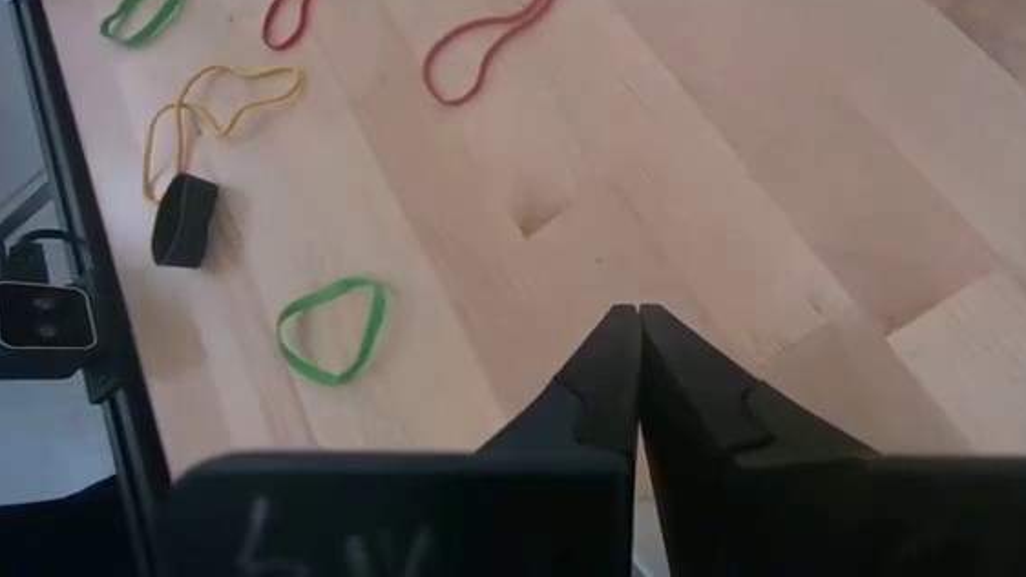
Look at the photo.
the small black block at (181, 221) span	5 centimeters
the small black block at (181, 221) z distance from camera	32 centimeters
